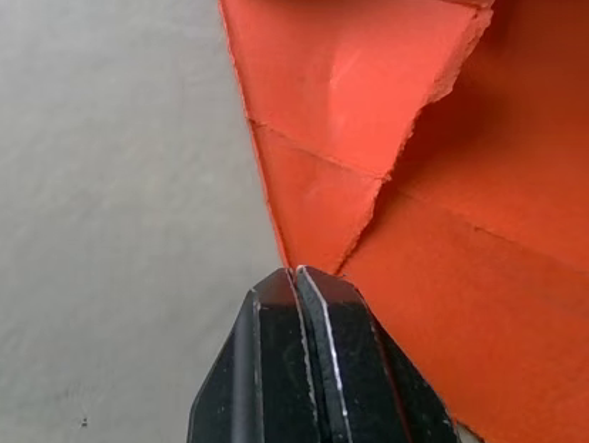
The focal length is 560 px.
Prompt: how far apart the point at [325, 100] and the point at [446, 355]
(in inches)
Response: roughly 2.2 inches

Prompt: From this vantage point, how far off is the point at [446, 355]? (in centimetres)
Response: roughly 9.8 centimetres

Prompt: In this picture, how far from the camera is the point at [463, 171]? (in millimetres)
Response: roughly 108 millimetres

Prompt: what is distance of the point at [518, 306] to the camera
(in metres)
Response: roughly 0.101 metres

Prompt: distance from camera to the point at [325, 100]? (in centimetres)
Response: roughly 11.7 centimetres

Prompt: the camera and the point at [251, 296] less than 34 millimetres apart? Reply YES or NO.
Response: NO

